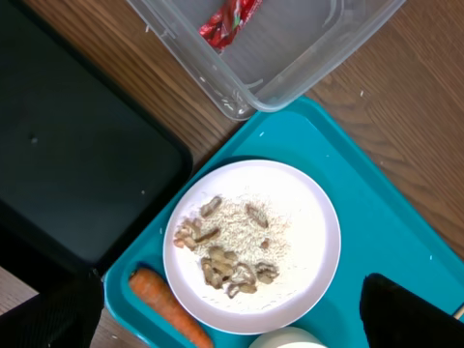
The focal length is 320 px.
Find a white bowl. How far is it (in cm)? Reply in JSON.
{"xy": [269, 179], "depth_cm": 33.1}
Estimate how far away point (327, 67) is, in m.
0.23
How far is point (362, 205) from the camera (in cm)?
35.8
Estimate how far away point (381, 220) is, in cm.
36.4
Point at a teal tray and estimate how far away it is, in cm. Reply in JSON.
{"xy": [393, 246], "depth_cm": 37.0}
